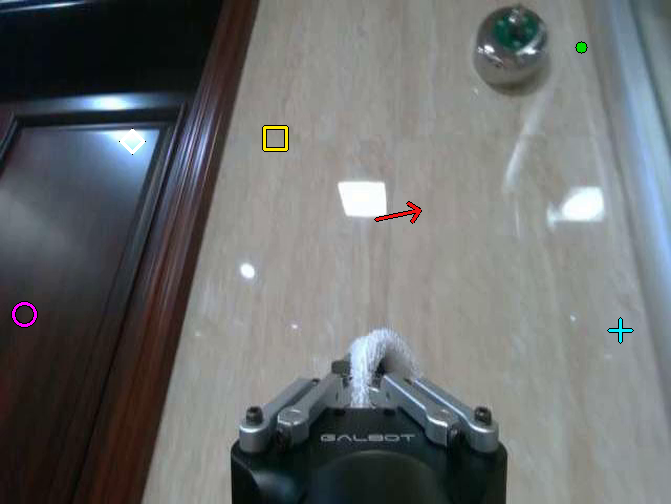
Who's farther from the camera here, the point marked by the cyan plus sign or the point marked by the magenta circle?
The point marked by the magenta circle, by depth.
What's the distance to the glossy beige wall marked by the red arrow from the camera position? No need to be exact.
Depth: 425 mm.
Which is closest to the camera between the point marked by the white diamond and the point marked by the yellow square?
Pretty sure it's the point marked by the yellow square.
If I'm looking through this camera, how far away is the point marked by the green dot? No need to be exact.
The depth is 455 mm.
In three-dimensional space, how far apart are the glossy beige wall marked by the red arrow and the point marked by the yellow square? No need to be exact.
Just about 226 mm.
